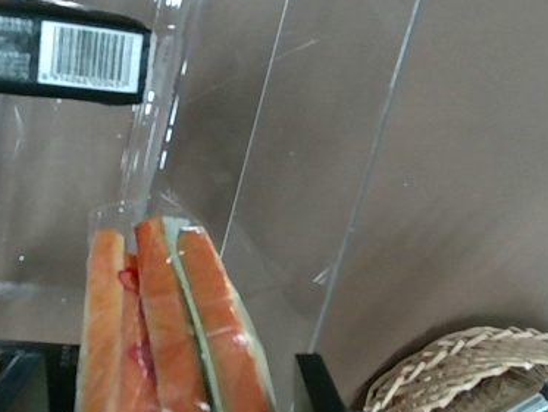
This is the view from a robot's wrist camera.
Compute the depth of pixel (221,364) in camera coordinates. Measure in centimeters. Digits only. 14.3
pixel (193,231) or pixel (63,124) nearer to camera pixel (193,231)
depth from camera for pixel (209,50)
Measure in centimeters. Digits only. 32.3
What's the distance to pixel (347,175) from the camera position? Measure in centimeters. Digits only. 37.1
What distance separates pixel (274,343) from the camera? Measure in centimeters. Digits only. 39.7
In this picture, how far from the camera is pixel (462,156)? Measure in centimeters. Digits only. 38.7
